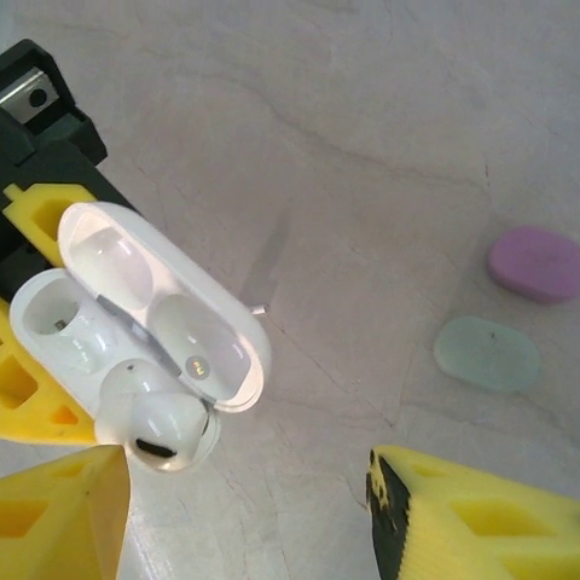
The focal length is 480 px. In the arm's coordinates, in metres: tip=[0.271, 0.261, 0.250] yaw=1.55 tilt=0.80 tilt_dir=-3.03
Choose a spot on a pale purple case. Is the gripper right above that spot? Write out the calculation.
Pale purple case: at (539, 265)
Where the gripper would land: (294, 459)
Error right in the image ≈ 0.163 m
Error up in the image ≈ 0.115 m
Image right, in the arm's axes = (cos(yaw), sin(yaw)) = (cos(1.55), sin(1.55)) = (0.021, 1.000)
Image up, in the arm's axes = (-sin(yaw), cos(yaw)) = (-1.000, 0.021)
Move = error right × image right + error up × image up = 0.163 × (0.021, 1.000) + 0.115 × (-1.000, 0.021) = (-0.112, 0.165) m
Target = tip + move = (0.271, 0.261) + (-0.112, 0.165) = (0.159, 0.426) m
Distance to move = √((-0.112)² + 0.165²) = 0.199 m
Lined up (within 0.02 m)? 0.199 ≥ 0.02, so no
